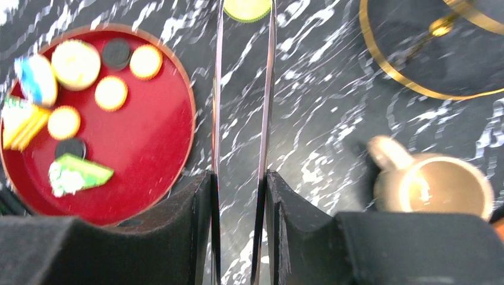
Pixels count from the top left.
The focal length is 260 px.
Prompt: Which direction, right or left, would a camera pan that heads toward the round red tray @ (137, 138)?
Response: left

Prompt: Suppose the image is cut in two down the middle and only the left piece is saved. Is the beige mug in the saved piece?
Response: no

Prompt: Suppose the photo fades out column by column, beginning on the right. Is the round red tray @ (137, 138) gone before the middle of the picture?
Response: no

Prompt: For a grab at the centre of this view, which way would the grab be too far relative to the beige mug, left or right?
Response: left

